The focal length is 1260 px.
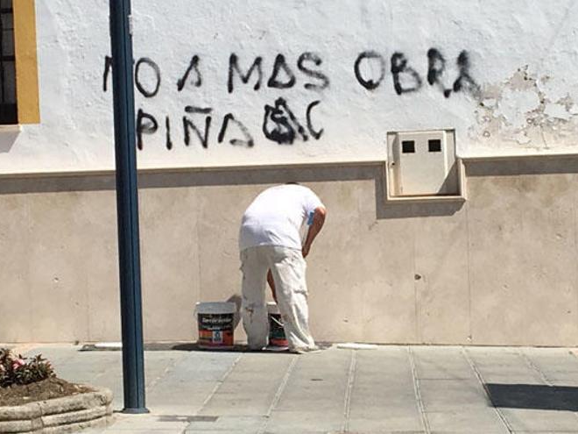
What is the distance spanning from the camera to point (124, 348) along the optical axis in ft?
30.2

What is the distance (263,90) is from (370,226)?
5.94ft

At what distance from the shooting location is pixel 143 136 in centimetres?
1335

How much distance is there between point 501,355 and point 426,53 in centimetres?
319

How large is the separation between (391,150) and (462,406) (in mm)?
4148

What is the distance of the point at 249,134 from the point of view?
13.2 metres

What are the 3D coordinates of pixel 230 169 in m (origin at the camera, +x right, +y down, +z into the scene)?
(-0.60, -0.49, 13.04)

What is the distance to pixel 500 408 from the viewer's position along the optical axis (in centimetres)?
937

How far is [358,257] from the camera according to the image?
42.3 feet

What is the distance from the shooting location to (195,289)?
13086 millimetres

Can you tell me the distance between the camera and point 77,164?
13.4 meters

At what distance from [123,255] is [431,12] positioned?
17.0 ft

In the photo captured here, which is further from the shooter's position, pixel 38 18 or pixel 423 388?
pixel 38 18

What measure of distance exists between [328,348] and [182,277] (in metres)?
1.74

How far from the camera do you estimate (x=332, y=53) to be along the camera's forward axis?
13.1m

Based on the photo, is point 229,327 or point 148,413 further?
point 229,327

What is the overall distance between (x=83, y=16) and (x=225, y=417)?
19.1 ft

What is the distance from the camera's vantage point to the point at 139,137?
13399 millimetres

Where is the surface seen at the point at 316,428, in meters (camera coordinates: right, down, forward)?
(0.19, 1.45, 8.68)

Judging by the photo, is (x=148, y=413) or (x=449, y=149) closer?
(x=148, y=413)

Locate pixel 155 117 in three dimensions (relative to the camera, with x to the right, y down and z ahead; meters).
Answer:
(-1.40, -1.05, 13.31)
